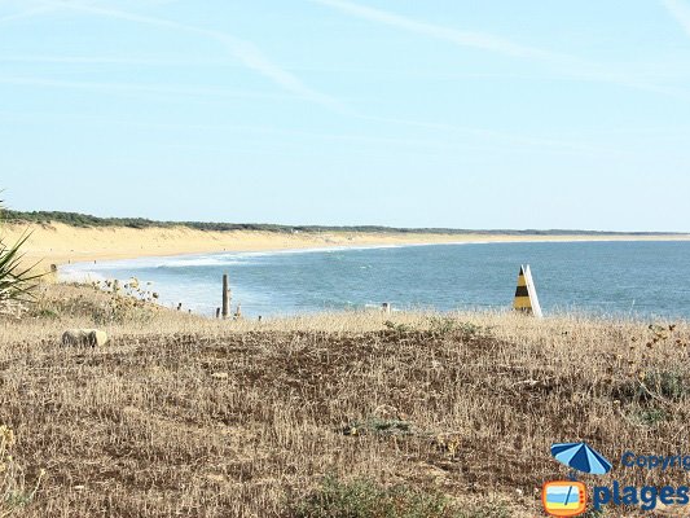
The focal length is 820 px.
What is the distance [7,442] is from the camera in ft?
22.9

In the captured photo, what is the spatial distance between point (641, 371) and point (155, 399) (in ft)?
19.3

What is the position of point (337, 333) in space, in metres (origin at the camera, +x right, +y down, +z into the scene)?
(-0.12, 1.18, 13.02)

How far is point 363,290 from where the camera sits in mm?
57510

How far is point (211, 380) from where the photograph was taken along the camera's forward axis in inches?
400

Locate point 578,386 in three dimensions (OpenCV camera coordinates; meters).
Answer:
(2.79, 1.53, 9.85)

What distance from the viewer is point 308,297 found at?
48736 mm

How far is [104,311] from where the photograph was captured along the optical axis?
63.4 ft

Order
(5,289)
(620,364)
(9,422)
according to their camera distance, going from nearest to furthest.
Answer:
(9,422)
(620,364)
(5,289)

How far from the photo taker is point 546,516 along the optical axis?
6.16 metres

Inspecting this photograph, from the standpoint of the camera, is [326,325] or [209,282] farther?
[209,282]

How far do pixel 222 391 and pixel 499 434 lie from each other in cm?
320

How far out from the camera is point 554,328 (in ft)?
45.5

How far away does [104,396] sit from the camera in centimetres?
911

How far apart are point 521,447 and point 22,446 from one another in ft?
15.4

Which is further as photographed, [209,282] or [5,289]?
[209,282]

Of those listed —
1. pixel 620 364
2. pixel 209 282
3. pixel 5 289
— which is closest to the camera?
pixel 620 364

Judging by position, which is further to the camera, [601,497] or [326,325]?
[326,325]

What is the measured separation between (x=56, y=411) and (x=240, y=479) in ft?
9.37

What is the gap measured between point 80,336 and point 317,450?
6.22m

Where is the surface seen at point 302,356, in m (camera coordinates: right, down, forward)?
(-0.59, 1.35, 11.34)

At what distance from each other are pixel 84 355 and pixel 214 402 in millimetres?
3222

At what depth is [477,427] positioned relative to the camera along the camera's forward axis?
28.2 feet
